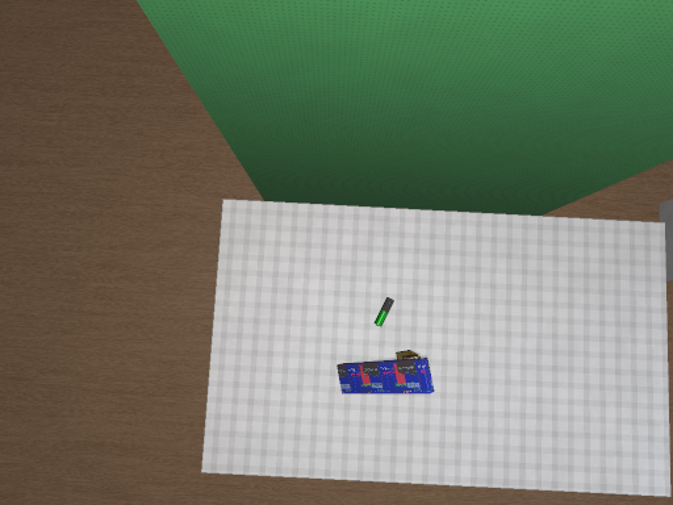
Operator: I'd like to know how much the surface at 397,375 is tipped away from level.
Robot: 47 degrees.
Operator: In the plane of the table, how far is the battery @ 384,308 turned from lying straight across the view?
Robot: 63 degrees.
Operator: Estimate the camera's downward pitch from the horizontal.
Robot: 84 degrees.
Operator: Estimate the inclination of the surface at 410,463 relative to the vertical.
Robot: 90 degrees.
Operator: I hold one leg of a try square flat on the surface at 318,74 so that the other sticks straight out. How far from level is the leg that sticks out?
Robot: 0 degrees.
